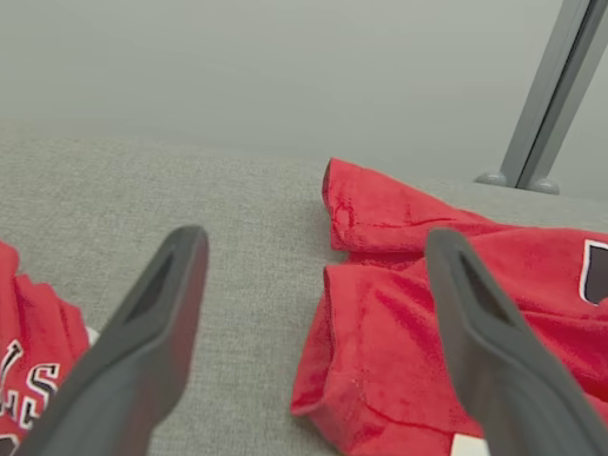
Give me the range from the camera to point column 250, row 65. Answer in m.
That's 0.657 m.
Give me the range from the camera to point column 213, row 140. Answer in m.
That's 0.709 m.
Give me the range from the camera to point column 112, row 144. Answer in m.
That's 0.392 m.
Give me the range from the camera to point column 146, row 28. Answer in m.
That's 0.641 m.
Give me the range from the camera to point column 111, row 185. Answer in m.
That's 0.336 m.
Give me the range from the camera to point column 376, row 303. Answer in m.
That's 0.236 m.
